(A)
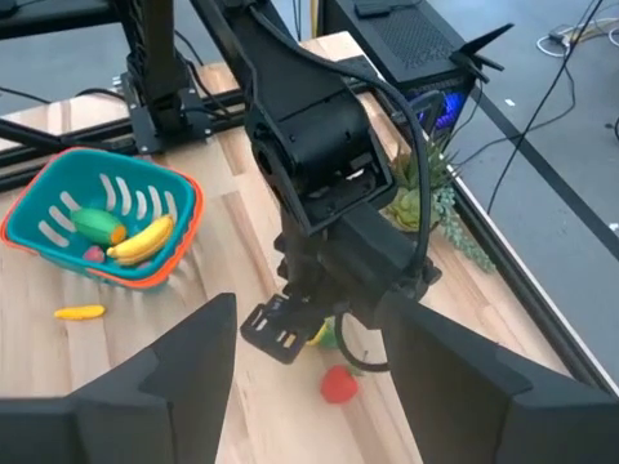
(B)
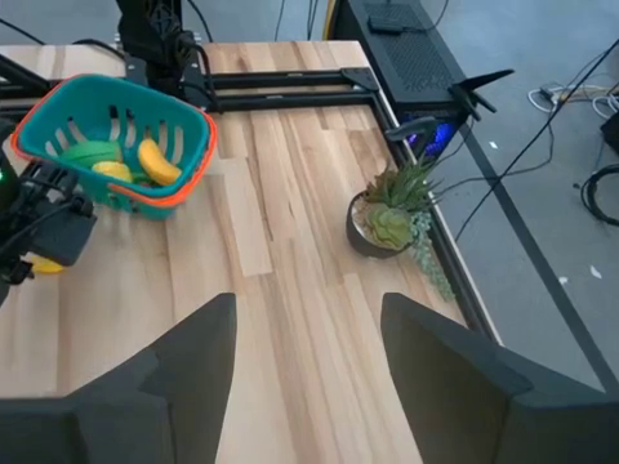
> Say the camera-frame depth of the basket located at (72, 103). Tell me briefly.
I'd estimate 55.5 cm.
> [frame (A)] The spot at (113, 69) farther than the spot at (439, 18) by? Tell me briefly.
Around 82.6 cm, I think.
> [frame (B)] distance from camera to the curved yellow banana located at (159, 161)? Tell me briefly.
That's 54.3 cm.
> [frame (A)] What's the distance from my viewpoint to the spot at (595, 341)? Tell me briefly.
That's 149.4 cm.
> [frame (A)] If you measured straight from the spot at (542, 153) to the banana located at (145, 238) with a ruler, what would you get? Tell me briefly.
I get 191.8 cm.
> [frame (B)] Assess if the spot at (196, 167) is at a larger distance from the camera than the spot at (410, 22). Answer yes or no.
no
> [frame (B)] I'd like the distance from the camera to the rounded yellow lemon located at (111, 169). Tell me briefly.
54.7 cm, roughly.
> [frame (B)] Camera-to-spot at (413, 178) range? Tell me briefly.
Its depth is about 57.4 cm.
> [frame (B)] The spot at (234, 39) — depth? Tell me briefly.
It's about 214.8 cm away.
